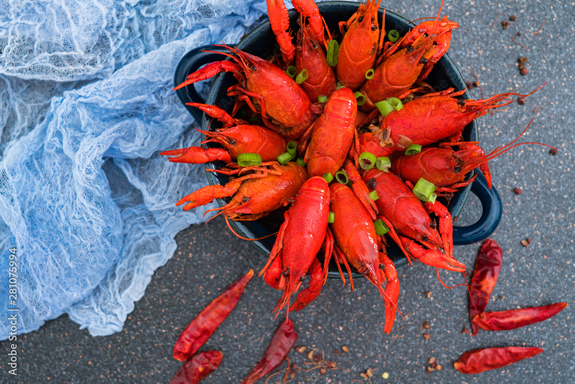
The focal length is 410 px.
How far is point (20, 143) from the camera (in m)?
0.31
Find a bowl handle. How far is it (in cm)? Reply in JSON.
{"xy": [191, 68], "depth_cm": 24.0}
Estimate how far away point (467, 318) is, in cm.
34.0
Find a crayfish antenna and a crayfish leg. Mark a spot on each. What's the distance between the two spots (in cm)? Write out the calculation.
Crayfish antenna: pixel (242, 236), depth ≈ 23.5 cm
Crayfish leg: pixel (390, 291), depth ≈ 24.6 cm
Offset across the image ≈ 9.4 cm
Depth offset = 24.6 - 23.5 = 1.1 cm
Distance = √(offset across the image² + depth offset²) = √(9.4² + 1.1²) = 9.5 cm
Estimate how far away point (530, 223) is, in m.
0.34
